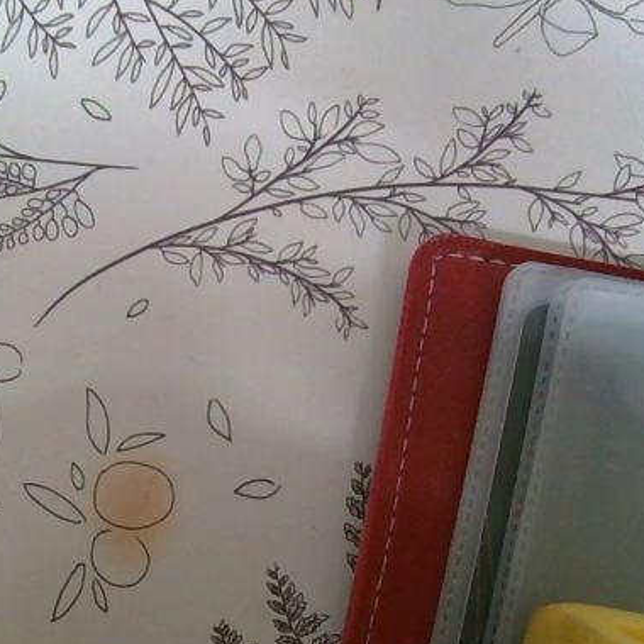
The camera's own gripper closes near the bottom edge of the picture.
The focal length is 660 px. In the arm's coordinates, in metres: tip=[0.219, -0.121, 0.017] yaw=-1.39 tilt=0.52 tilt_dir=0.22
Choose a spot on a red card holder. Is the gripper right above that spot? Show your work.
Red card holder: pixel (395, 495)
Spot straight below the gripper: (253, 618)
Error right in the picture ≈ 0.022 m
Error up in the picture ≈ 0.019 m
Picture right, in the arm's axes = (cos(yaw), sin(yaw)) = (cos(-1.39), sin(-1.39)) = (0.180, -0.984)
Picture up, in the arm's axes = (-sin(yaw), cos(yaw)) = (0.984, 0.180)
Move = error right × picture right + error up × picture up = 0.022 × (0.180, -0.984) + 0.019 × (0.984, 0.180) = (0.023, -0.018) m
New position = tip + move = (0.219, -0.121) + (0.023, -0.018) = (0.242, -0.139) m
Length of the move = √(0.023² + (-0.018)²) = 0.029 m
Lined up (within 0.02 m)? 0.029 ≥ 0.02, so no
